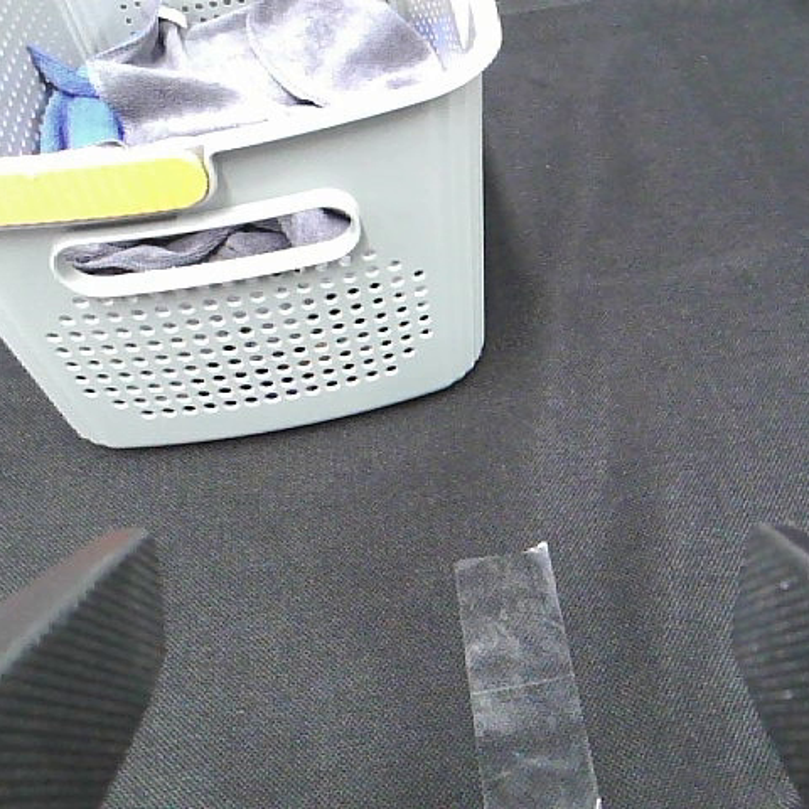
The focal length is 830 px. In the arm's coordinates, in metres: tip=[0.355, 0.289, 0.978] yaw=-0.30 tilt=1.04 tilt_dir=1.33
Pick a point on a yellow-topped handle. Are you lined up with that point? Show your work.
Yellow-topped handle: at (64, 184)
Spot straight below the gripper: below the image
Error right in the image: about -0.144 m
Error up in the image: about 0.189 m
Image right, in the arm's axes = (cos(yaw), sin(yaw)) = (cos(-0.30), sin(-0.30)) = (0.955, -0.296)
Image up, in the arm's axes = (-sin(yaw), cos(yaw)) = (0.296, 0.955)
Move = error right * image right + error up * image up = -0.144 * (0.955, -0.296) + 0.189 * (0.296, 0.955) = (-0.082, 0.223) m
New position = tip + move = (0.355, 0.289) + (-0.082, 0.223) = (0.273, 0.512) m
Length of the move = sqrt((-0.082)^2 + 0.223^2) = 0.238 m
Lined up (within 0.02 m)? 0.238 >= 0.02, so no
